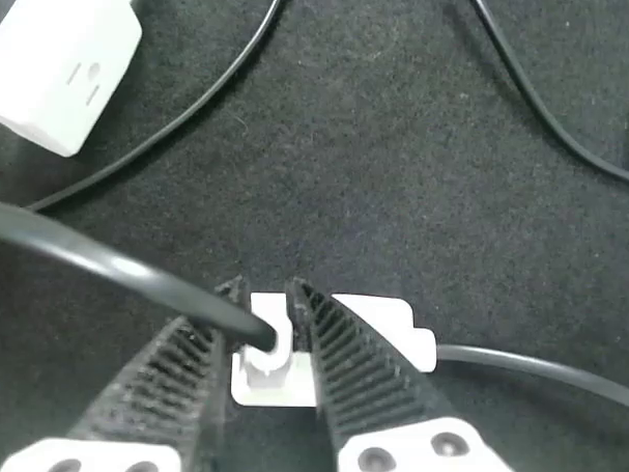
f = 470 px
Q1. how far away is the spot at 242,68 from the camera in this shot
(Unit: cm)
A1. 14.8 centimeters

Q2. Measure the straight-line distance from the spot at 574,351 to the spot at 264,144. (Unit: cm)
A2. 11.5 centimeters

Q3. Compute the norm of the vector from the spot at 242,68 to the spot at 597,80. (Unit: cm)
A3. 11.5 centimeters

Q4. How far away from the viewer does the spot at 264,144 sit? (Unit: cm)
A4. 14.7 centimeters

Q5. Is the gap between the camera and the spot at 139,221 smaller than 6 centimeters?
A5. no

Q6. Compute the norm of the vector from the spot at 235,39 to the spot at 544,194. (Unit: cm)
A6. 10.9 centimeters

